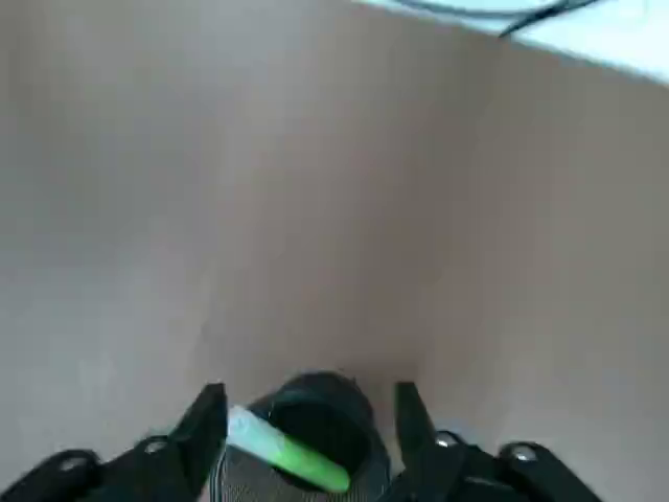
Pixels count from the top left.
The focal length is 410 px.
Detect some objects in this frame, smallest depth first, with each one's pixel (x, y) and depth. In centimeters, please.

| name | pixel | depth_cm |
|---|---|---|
| green and white marker | [247, 432] | 18.5 |
| black mesh pen holder | [327, 412] | 21.9 |

